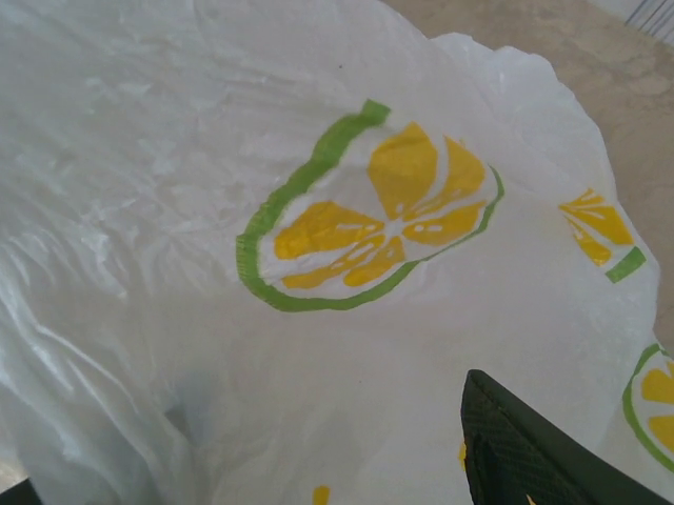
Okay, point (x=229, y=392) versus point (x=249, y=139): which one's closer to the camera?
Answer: Point (x=229, y=392)
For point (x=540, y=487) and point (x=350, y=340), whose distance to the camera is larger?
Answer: Point (x=350, y=340)
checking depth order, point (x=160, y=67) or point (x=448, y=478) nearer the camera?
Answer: Point (x=448, y=478)
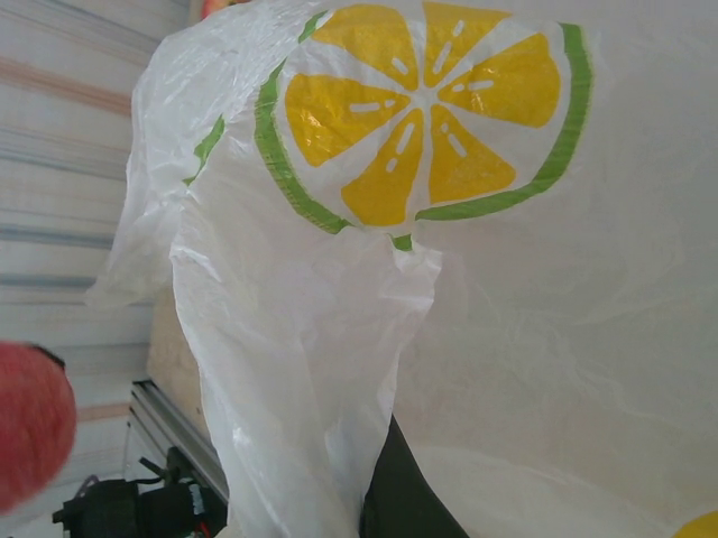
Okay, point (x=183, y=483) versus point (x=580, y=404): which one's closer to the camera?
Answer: Point (x=580, y=404)
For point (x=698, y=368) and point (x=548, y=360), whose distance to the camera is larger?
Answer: Point (x=548, y=360)
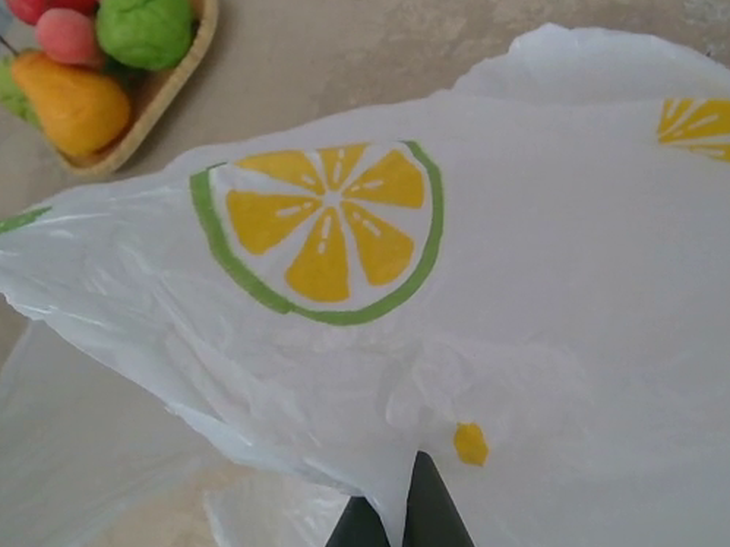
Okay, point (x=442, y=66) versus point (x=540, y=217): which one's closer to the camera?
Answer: Point (x=540, y=217)
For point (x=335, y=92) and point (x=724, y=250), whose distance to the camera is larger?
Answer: Point (x=335, y=92)
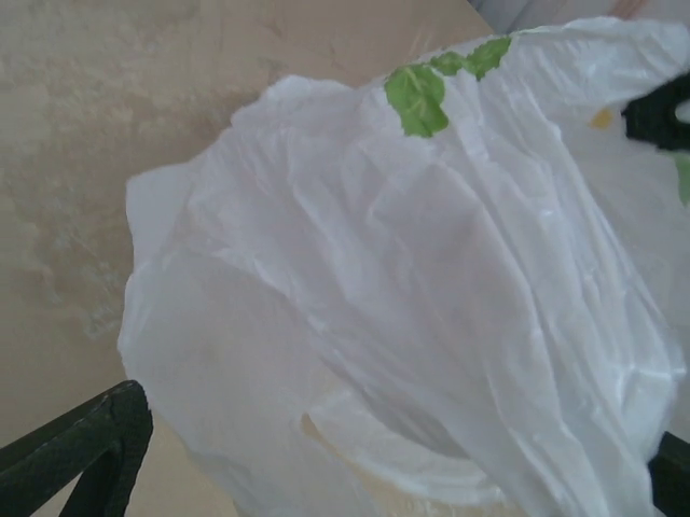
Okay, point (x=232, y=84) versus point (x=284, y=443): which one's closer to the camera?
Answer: Point (x=284, y=443)
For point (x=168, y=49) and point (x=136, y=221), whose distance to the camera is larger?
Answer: Point (x=168, y=49)
